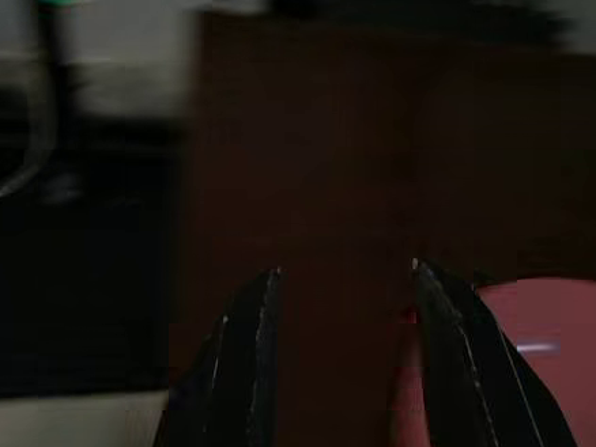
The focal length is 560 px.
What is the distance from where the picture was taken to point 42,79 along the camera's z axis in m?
0.96

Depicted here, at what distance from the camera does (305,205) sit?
28.6 centimetres

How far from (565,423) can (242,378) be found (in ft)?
0.14

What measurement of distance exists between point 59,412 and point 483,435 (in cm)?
91.8

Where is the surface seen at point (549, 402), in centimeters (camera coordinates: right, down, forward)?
(3.3, 2.4, 7.4)

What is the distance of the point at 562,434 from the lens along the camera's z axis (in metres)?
0.07

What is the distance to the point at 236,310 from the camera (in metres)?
0.09

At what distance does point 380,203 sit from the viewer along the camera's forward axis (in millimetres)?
294

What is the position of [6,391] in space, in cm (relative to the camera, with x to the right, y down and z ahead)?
(-44.5, 25.8, 86.6)

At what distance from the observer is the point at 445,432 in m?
0.08

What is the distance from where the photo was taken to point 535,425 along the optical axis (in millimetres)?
71

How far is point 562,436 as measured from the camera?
70 mm

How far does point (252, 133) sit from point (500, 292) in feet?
0.53

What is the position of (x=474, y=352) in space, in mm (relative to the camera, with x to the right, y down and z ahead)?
(26, 19, 81)

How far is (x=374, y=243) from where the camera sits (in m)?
0.27

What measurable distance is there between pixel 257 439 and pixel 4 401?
3.054 ft
